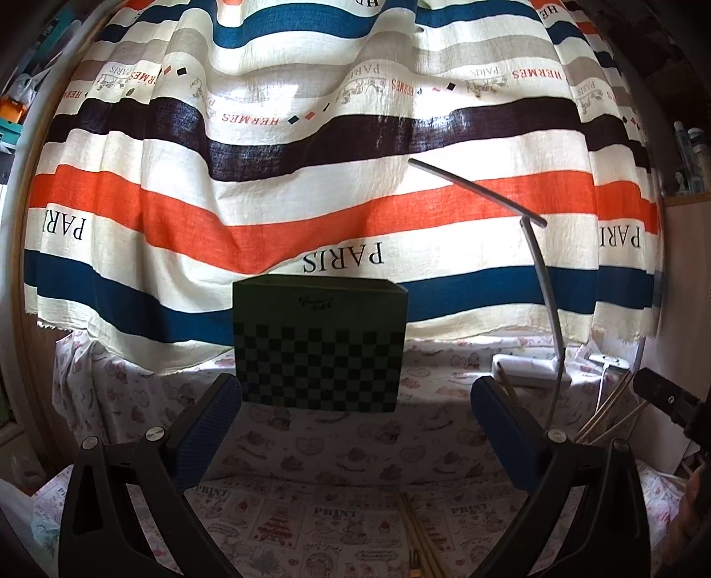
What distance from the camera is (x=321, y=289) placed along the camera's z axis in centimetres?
25.2

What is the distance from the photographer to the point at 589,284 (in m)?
0.28

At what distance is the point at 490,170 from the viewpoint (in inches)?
13.89

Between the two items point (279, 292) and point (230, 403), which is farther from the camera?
point (279, 292)

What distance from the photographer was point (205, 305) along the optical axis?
1.018 feet

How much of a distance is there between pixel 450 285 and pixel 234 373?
1.102 ft

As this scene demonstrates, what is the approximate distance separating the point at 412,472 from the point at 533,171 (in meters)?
0.47

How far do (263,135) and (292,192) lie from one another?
0.409 feet

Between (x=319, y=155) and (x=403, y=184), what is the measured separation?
16.6 cm

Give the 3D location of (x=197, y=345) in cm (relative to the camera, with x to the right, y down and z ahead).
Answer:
(-21.9, 6.8, 33.4)

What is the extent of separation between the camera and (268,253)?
12.88 inches

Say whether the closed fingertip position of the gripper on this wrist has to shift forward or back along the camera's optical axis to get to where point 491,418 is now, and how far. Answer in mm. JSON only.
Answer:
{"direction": "back", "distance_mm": 48}

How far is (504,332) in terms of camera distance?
42.8 cm

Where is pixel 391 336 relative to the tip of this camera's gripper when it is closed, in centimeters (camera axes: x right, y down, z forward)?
(3.7, 0.3, 13.1)

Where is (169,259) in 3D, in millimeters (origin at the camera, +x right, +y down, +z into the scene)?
(-224, -45, 275)

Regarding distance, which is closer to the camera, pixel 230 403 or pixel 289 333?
pixel 230 403

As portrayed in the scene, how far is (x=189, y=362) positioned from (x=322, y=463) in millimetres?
225

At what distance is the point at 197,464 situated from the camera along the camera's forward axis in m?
0.07

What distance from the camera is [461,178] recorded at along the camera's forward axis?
356 millimetres

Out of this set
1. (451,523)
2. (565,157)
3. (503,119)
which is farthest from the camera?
(503,119)

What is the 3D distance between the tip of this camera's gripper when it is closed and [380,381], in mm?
150

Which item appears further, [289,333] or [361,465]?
[361,465]

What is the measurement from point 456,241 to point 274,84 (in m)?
0.37

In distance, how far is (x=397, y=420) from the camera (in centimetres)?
29.9

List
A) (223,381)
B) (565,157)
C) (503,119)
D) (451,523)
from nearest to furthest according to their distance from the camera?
1. (223,381)
2. (451,523)
3. (565,157)
4. (503,119)

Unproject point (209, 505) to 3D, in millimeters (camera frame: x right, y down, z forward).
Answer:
(-186, 268, 238)

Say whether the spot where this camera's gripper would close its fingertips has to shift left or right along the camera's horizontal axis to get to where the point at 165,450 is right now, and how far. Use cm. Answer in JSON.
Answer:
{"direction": "left", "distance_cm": 5.5}
